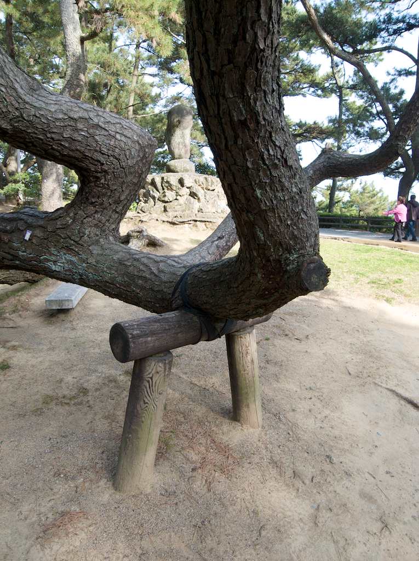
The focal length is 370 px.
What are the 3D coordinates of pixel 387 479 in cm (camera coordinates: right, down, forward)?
(111, 124, 230)

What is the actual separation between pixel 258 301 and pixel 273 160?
26.1 inches

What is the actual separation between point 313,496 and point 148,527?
37.3 inches

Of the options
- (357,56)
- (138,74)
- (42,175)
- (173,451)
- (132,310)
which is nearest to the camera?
(173,451)

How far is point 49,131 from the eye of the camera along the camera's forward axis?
1.85 metres

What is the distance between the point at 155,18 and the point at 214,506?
9365mm

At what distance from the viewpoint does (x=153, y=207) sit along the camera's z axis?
967 centimetres

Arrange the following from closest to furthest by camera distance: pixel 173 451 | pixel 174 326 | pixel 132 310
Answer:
1. pixel 174 326
2. pixel 173 451
3. pixel 132 310

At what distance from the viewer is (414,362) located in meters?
3.84

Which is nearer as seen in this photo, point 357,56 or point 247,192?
point 247,192

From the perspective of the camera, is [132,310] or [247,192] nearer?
[247,192]

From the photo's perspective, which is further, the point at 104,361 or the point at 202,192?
the point at 202,192

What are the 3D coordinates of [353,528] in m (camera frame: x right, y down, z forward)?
(0.76, 1.30, 1.95)

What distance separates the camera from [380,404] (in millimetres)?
3109

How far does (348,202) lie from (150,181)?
2525cm

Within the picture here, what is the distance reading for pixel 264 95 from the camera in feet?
3.45

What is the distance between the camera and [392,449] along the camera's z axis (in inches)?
101

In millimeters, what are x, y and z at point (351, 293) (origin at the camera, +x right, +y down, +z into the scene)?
(2241, 212, 5848)

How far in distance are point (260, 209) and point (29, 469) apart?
203 centimetres

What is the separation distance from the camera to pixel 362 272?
6.75 m

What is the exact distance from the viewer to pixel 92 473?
2.17m

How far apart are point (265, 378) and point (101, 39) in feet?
46.8

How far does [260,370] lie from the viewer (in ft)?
11.6
